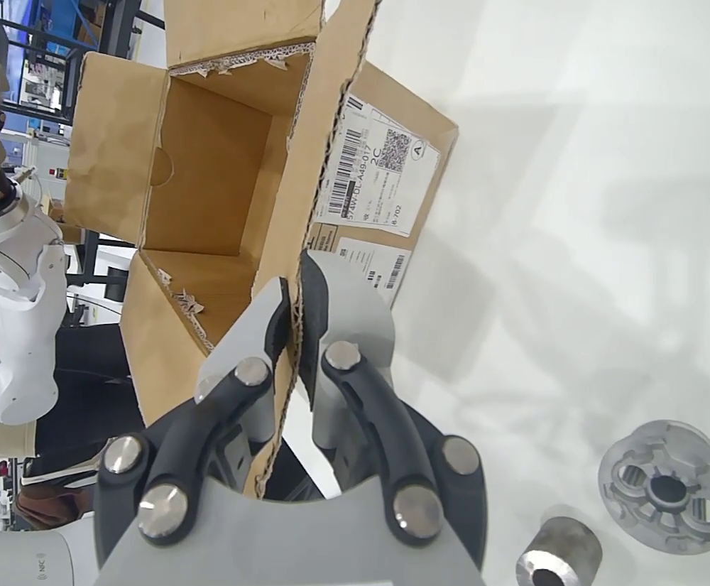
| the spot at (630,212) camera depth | 22 cm |
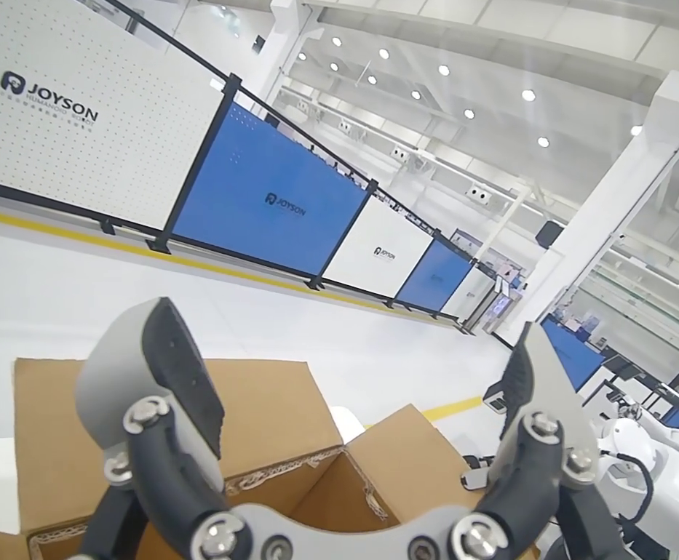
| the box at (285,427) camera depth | 37 cm |
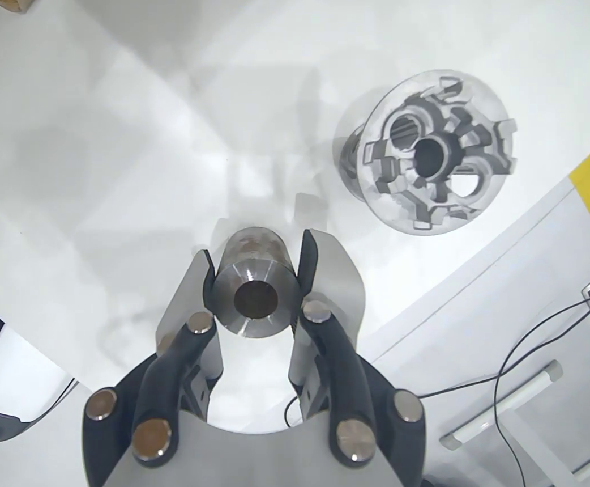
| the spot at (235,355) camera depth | 18 cm |
